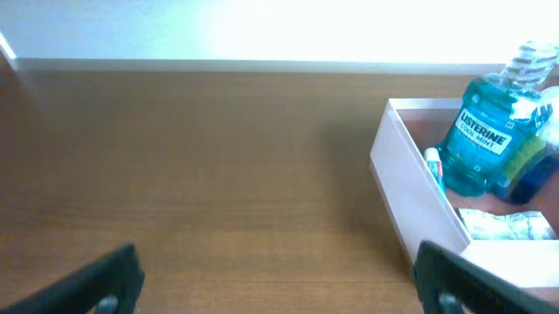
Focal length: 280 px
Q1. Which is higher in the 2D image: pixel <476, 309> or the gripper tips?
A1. The gripper tips.

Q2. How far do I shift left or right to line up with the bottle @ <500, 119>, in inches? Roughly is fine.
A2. 9 in to the right.

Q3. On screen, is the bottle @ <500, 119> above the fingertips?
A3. Yes.

